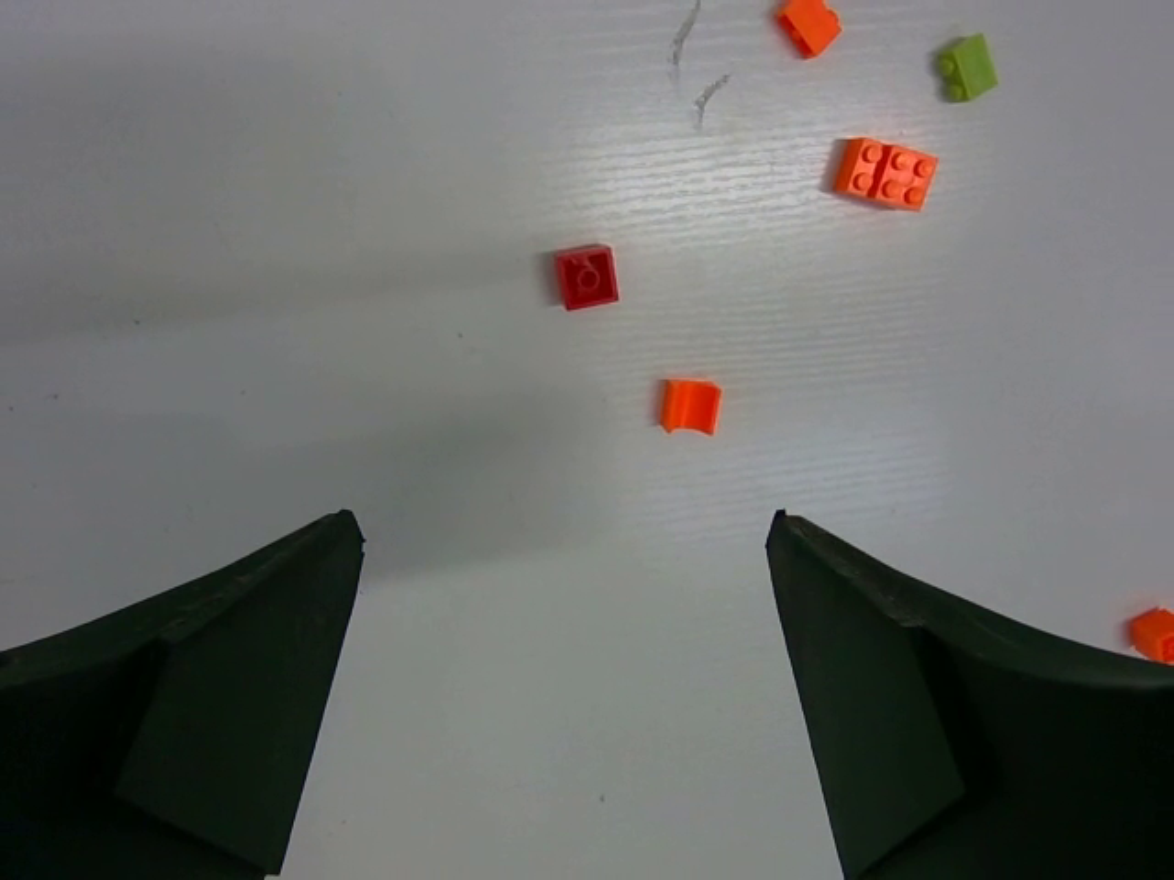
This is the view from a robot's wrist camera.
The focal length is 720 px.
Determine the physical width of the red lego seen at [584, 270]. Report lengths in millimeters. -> 17 millimeters
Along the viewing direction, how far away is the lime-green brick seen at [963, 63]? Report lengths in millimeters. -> 209 millimeters
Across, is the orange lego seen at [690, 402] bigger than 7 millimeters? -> Yep
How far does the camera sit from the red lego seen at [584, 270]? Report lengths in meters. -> 0.207 meters
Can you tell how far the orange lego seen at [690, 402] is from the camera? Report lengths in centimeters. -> 23.2 centimeters
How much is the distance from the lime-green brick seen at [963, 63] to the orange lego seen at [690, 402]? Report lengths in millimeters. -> 128 millimeters
